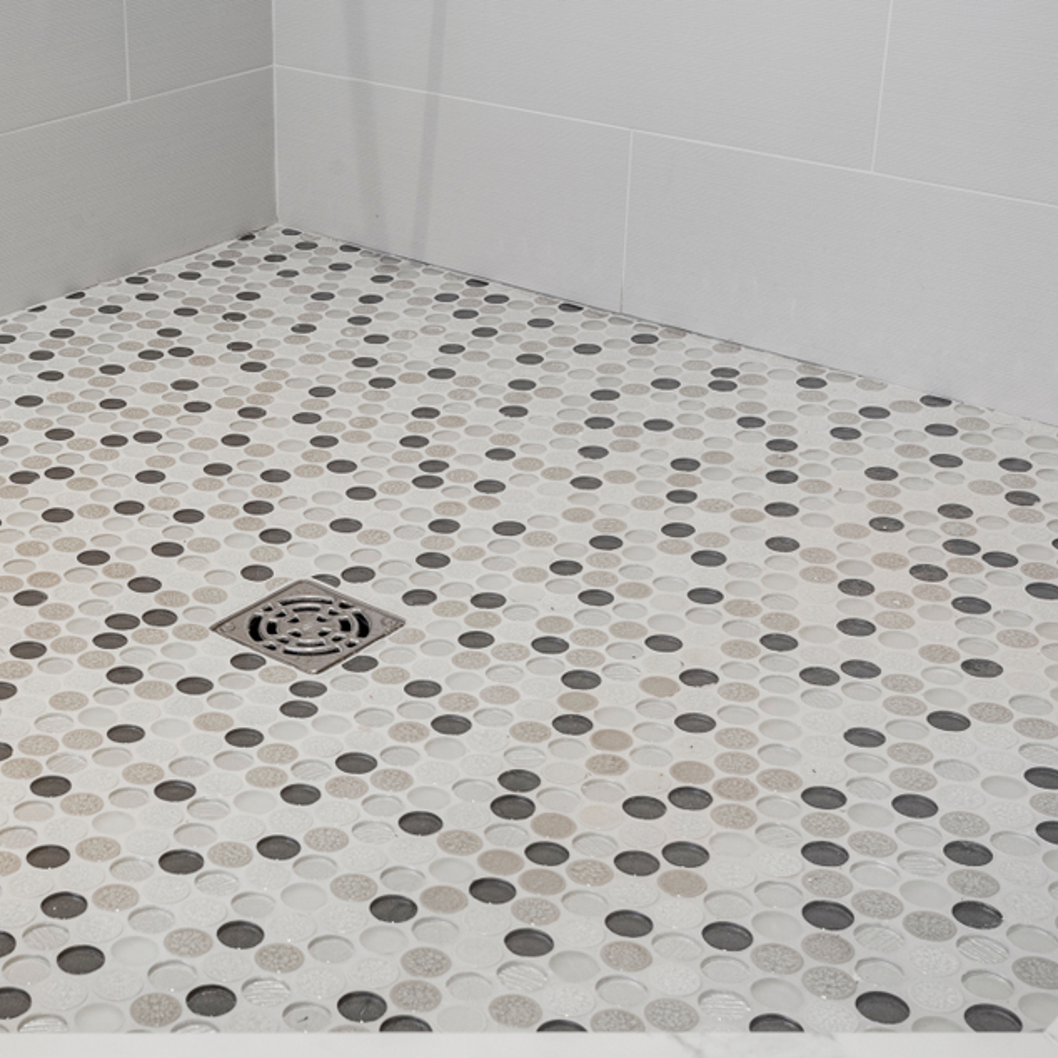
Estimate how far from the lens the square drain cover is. About 215 cm
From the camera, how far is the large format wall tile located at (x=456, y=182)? About 277 cm
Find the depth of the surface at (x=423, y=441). About 242 cm
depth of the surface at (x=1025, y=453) About 239 cm
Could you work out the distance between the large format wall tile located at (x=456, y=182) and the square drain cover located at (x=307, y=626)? About 78 cm
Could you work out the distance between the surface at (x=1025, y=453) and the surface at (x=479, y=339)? About 56 cm
